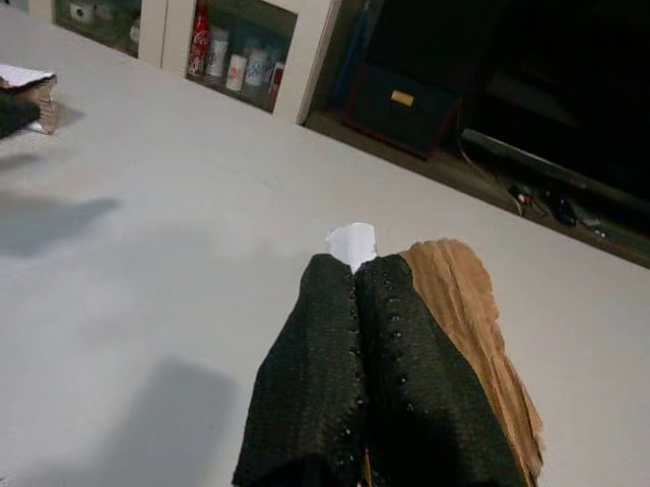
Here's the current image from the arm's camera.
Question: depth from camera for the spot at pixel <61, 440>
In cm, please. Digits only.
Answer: 15.4

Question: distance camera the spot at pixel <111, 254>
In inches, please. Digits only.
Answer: 9.4

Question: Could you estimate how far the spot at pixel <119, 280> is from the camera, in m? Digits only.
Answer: 0.226

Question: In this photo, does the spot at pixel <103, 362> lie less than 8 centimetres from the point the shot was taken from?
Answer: No

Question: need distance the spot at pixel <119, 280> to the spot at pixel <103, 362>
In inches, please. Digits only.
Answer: 2.2

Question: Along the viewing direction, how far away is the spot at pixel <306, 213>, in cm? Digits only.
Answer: 35.9

